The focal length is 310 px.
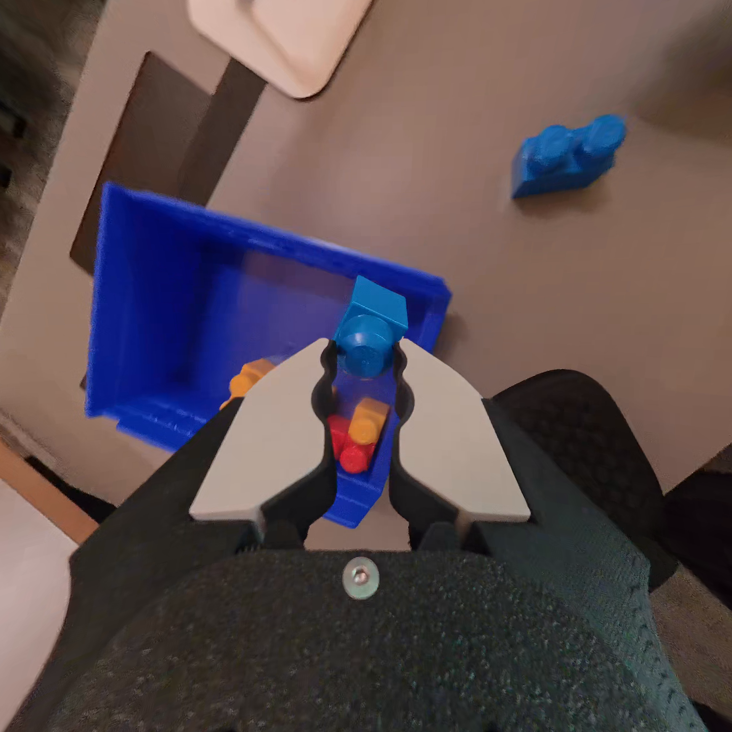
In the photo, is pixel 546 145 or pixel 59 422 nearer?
pixel 546 145

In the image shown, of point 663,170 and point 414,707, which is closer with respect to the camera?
point 414,707

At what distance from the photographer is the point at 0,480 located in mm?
399

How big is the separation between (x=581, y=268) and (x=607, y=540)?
294mm

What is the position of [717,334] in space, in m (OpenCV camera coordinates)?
(0.306, -0.028, 0.267)

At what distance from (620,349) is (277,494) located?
339 millimetres

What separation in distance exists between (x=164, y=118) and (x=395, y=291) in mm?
317

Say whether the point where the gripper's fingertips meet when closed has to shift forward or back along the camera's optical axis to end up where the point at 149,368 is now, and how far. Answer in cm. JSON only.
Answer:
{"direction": "forward", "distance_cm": 19.5}

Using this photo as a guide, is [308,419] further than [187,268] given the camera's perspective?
No

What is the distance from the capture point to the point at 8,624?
17.87 inches

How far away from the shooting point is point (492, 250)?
0.958ft

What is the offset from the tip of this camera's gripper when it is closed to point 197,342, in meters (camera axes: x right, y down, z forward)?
(-0.204, -0.020, 0.230)

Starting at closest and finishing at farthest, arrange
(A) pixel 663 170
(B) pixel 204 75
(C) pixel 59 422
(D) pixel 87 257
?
(A) pixel 663 170 < (B) pixel 204 75 < (D) pixel 87 257 < (C) pixel 59 422

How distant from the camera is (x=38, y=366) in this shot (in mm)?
433

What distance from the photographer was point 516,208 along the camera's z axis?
11.09 inches

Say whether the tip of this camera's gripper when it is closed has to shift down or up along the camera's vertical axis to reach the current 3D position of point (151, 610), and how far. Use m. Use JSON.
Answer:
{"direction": "down", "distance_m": 0.045}

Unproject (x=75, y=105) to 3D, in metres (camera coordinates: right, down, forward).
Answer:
(-0.332, -0.298, 0.351)

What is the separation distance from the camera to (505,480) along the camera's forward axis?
0.228 feet

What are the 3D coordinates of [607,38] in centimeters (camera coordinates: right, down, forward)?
(19.4, -26.3, 24.7)

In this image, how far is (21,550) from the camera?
0.416 meters

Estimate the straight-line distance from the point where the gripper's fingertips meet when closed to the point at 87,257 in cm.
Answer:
44.1

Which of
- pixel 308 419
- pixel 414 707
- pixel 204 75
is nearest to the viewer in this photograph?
pixel 414 707

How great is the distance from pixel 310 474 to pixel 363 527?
351mm

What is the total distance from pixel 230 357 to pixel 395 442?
0.337 metres

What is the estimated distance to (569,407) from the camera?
11.26 inches

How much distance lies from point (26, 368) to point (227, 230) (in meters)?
0.420

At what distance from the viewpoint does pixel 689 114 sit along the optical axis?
0.804 ft
